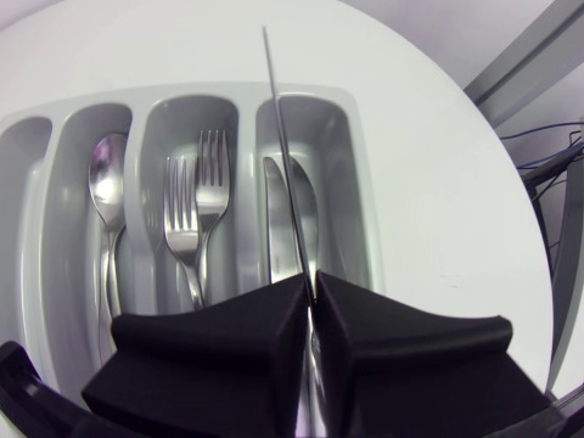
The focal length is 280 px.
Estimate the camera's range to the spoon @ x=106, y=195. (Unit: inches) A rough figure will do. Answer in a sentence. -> The z-distance from the camera to the spoon @ x=106, y=195 is 6 in.
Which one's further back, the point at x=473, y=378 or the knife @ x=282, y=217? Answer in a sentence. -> Of the point at x=473, y=378 and the knife @ x=282, y=217, the camera is farther from the knife @ x=282, y=217.
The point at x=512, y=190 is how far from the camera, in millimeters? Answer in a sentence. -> The distance between the lens and the point at x=512, y=190 is 249 mm.
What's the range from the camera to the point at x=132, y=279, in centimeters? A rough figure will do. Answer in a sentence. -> The depth of the point at x=132, y=279 is 16 cm.
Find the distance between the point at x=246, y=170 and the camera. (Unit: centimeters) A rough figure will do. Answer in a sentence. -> The distance between the lens and the point at x=246, y=170 is 14 cm.
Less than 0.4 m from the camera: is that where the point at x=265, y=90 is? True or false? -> True.
